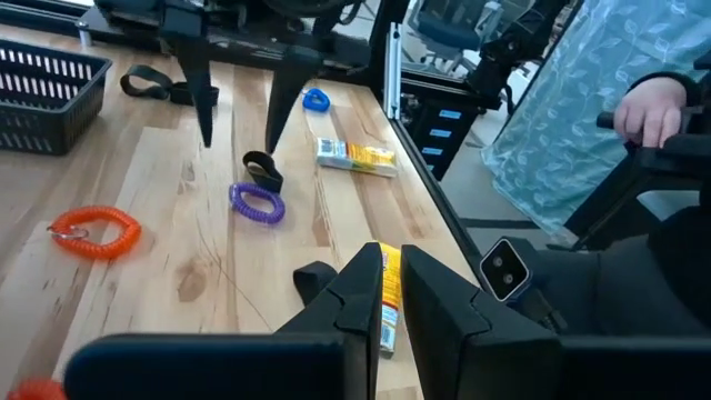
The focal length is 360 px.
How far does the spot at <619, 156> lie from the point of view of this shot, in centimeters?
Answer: About 172 centimeters
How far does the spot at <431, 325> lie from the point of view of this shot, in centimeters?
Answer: About 8 centimeters
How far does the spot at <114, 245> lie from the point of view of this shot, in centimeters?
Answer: About 26 centimeters
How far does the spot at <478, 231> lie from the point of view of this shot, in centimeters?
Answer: About 183 centimeters
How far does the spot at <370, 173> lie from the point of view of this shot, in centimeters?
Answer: About 43 centimeters
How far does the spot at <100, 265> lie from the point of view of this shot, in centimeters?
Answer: About 25 centimeters
